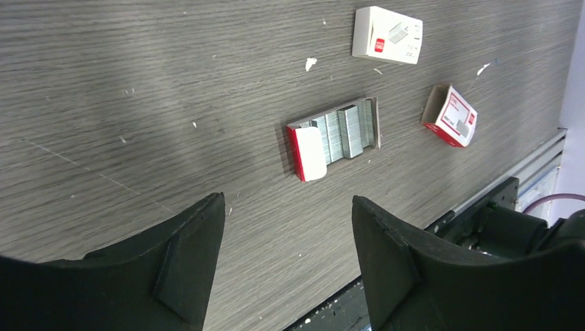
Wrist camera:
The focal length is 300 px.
Measured at the fingertips, my distance to the red-and-white box located at (450, 115) is 19.8 centimetres.
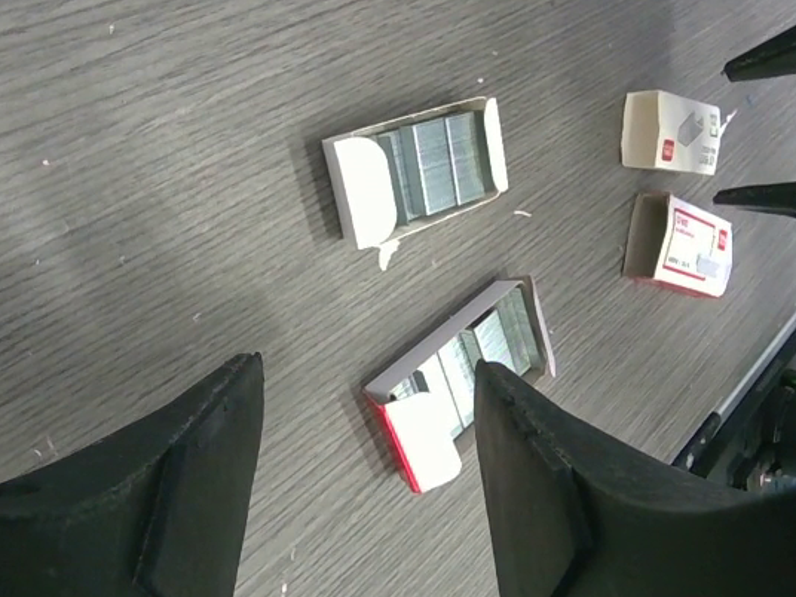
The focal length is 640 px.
Measured at the fingertips, my distance to the red-edged box located at (680, 236) is 19.1 centimetres.
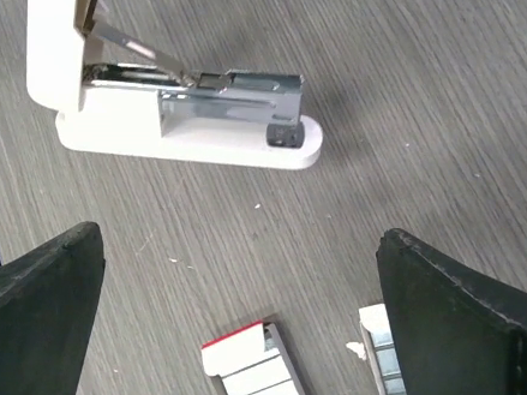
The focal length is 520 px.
Measured at the fingertips, my distance to the stapler located at (159, 109) is 6.5 centimetres.
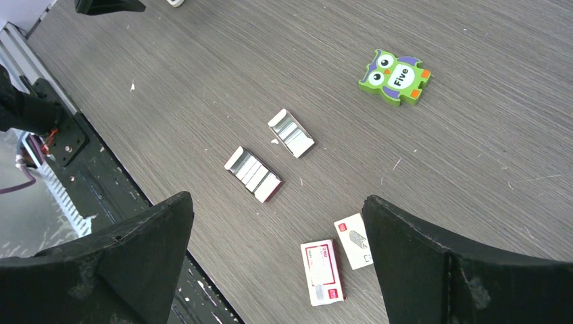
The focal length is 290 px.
Measured at the fingertips, my distance to the pale box located at (351, 229) is 19.4 centimetres.
